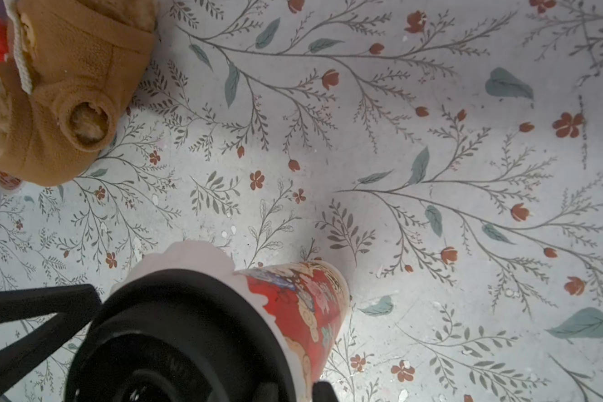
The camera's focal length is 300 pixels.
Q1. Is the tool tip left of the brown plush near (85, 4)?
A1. No.

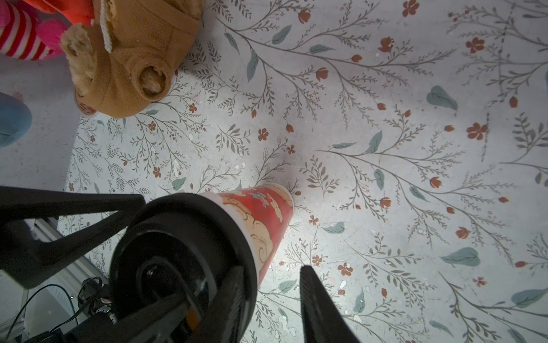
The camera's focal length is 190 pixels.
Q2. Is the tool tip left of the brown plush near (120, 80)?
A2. No.

